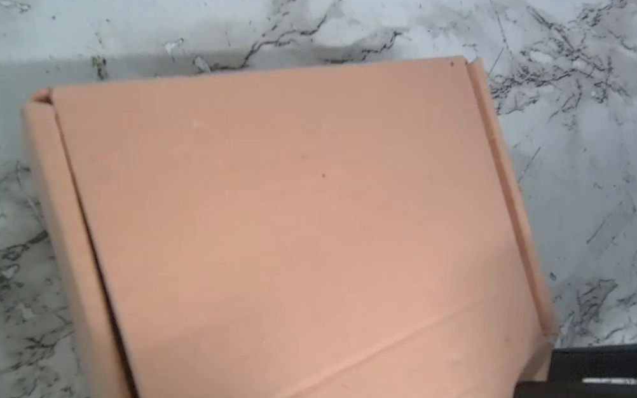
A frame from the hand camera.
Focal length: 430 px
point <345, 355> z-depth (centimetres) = 10
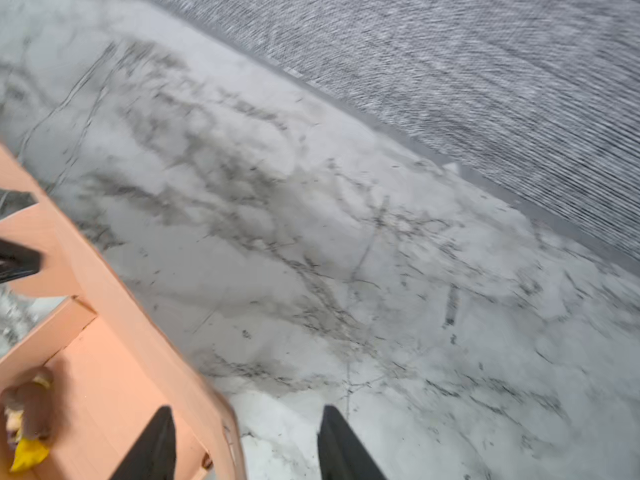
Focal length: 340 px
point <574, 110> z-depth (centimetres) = 36
